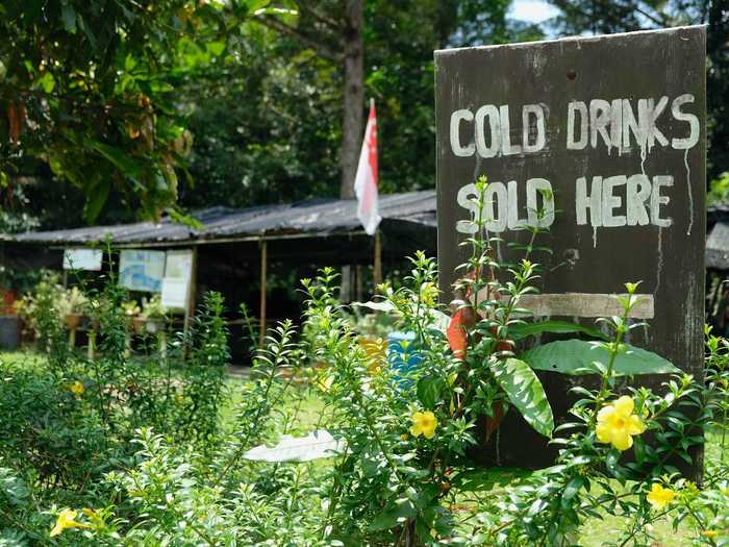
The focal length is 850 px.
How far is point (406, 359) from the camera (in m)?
2.484
